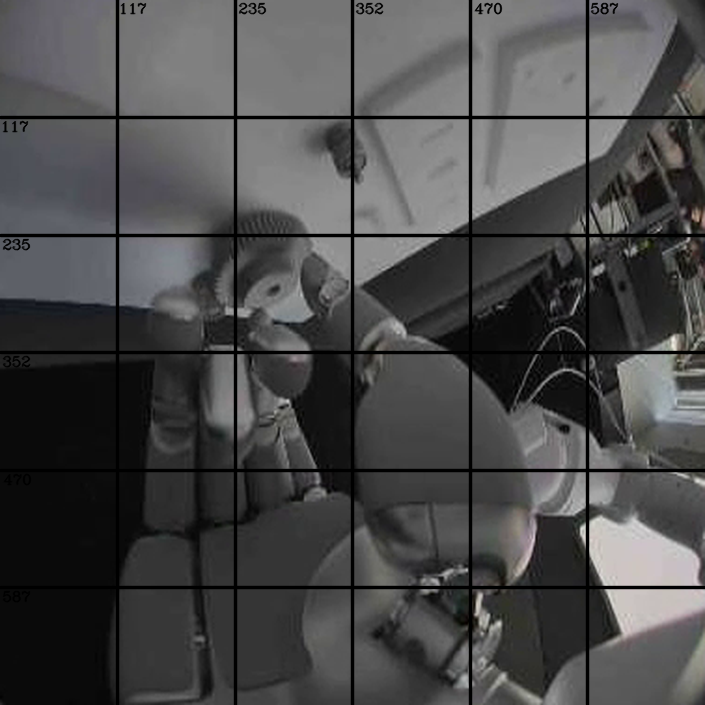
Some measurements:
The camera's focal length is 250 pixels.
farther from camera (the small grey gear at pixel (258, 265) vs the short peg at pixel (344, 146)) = the small grey gear
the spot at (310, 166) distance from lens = 10.1 cm
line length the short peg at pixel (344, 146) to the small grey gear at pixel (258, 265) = 6.6 cm
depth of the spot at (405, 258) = 26.1 cm
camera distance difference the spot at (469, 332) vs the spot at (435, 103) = 226.7 cm
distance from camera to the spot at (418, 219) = 16.7 cm
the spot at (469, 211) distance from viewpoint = 19.5 cm
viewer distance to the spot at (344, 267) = 21.6 cm
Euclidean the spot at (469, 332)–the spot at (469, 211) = 239.6 cm
